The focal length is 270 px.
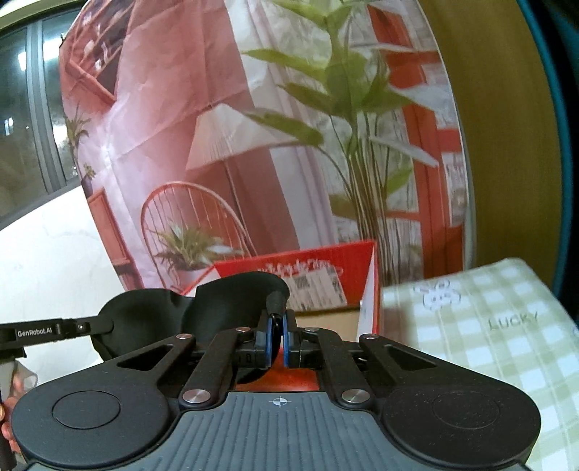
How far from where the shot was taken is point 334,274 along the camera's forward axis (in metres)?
0.44

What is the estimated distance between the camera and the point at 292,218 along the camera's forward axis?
612mm

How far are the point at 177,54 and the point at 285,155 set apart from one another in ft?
1.32

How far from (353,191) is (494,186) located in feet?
1.03

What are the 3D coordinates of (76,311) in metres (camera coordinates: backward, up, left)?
(-0.981, -0.273, 0.945)

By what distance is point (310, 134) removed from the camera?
51.2cm

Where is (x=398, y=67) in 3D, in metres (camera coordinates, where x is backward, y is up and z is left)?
(-0.382, 0.346, -0.225)

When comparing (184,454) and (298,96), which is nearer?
(184,454)

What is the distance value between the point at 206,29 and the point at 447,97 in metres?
0.54

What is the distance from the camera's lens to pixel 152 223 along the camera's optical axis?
0.77m

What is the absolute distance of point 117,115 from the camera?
2.187 ft

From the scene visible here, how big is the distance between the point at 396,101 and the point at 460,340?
0.43 m

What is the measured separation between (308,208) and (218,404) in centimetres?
55.9

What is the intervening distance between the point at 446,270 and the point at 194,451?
0.63 m

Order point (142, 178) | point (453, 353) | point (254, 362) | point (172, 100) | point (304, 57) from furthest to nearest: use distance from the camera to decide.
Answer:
point (142, 178)
point (172, 100)
point (304, 57)
point (453, 353)
point (254, 362)

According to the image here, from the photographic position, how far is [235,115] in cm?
53.2

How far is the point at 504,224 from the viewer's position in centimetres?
42.5

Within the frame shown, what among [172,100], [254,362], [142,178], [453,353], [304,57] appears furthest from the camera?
[142,178]

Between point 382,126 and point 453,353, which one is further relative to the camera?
point 382,126

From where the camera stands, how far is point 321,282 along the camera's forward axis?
0.46 meters

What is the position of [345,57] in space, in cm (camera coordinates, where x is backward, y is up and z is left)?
(-41.1, 37.7, -12.9)

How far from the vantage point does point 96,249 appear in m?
1.06
